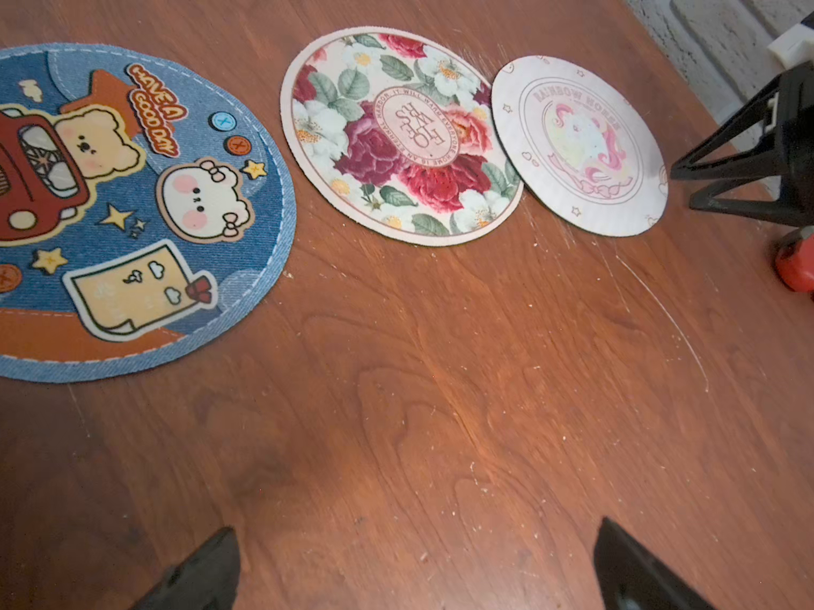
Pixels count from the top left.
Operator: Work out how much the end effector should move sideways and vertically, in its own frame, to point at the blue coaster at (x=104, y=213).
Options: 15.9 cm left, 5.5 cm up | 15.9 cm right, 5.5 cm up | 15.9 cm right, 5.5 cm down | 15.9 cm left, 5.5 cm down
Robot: 15.9 cm left, 5.5 cm up
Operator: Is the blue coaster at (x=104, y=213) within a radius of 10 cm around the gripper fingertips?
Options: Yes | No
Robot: No
